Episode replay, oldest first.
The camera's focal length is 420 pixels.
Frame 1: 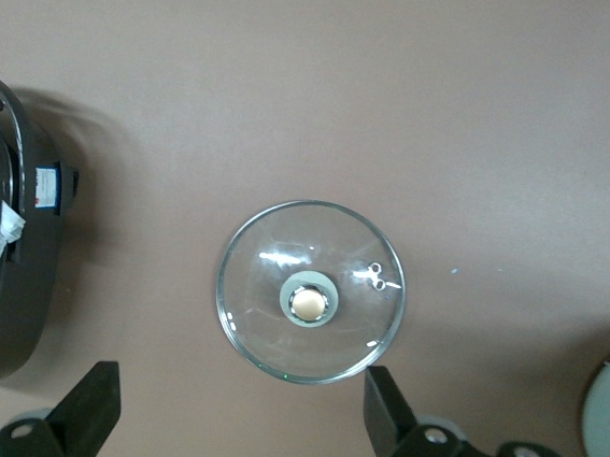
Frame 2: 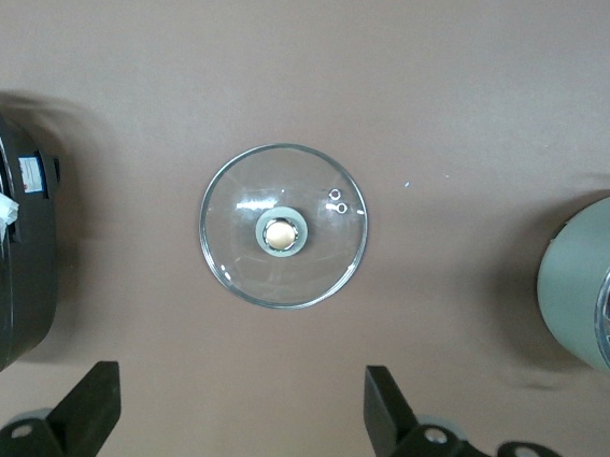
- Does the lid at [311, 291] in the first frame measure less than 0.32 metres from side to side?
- Yes.
